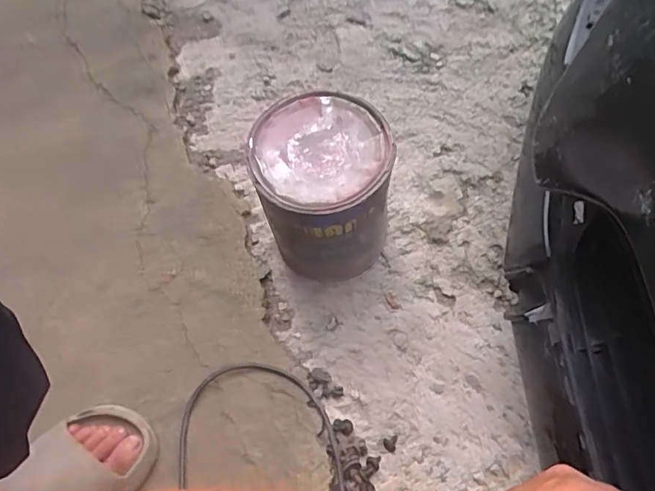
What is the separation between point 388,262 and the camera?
27.26 inches

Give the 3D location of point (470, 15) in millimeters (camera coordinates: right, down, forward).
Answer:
(266, -429, 888)

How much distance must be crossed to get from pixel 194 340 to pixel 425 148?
45.7 cm

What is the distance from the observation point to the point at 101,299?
2.189 feet

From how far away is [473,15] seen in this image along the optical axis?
2.913 feet

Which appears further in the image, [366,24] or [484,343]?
[366,24]

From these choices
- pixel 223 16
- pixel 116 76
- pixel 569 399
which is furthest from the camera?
pixel 223 16

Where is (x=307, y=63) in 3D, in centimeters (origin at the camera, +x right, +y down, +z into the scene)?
(-3.5, -33.2, 87.1)

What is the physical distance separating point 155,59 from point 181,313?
48.6cm

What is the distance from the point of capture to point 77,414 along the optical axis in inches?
22.37

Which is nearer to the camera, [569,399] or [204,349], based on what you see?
[569,399]

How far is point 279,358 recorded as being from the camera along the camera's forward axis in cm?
63.5

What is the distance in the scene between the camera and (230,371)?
61.8cm

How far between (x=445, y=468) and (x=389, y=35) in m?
0.718

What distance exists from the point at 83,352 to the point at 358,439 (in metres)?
0.367

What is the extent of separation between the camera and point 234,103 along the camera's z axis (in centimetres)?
84.1

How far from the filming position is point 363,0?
91.6 centimetres

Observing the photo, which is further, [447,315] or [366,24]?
[366,24]

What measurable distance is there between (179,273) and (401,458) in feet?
1.262

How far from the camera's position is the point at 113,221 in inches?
29.11

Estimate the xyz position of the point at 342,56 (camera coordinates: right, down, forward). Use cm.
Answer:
(2.7, -33.3, 84.3)

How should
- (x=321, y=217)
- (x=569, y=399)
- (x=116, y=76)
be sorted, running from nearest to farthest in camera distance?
(x=569, y=399) < (x=321, y=217) < (x=116, y=76)

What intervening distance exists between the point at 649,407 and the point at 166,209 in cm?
64.4
